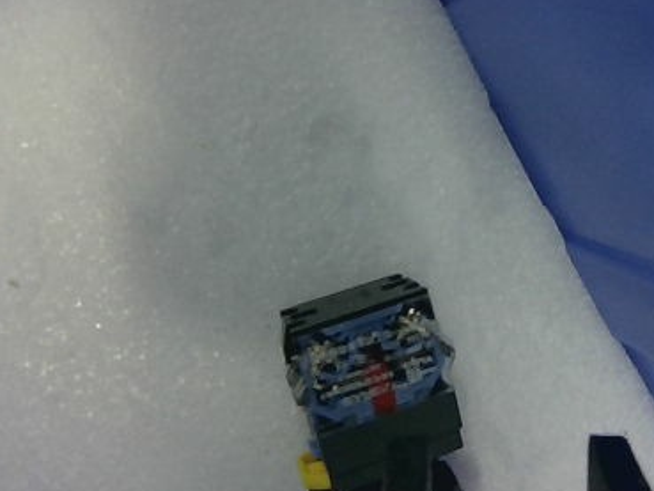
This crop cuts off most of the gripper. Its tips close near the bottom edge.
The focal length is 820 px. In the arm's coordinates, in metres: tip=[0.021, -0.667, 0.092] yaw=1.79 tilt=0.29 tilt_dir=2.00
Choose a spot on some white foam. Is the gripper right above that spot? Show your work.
White foam: at (185, 110)
Spot straight below the gripper: (459, 433)
Offset right in the image ≈ -0.059 m
Offset up in the image ≈ 0.078 m
Image right, in the arm's axes = (cos(yaw), sin(yaw)) = (cos(1.79), sin(1.79)) = (-0.217, 0.976)
Image up, in the arm's axes = (-sin(yaw), cos(yaw)) = (-0.976, -0.217)
Move = offset right * image right + offset up * image up = -0.059 * (-0.217, 0.976) + 0.078 * (-0.976, -0.217) = (-0.063, -0.075) m
New position = tip + move = (0.021, -0.667) + (-0.063, -0.075) = (-0.042, -0.742) m
Distance to move = sqrt((-0.063)^2 + (-0.075)^2) = 0.098 m
Lined up (within 0.02 m)? 0.098 >= 0.02, so no
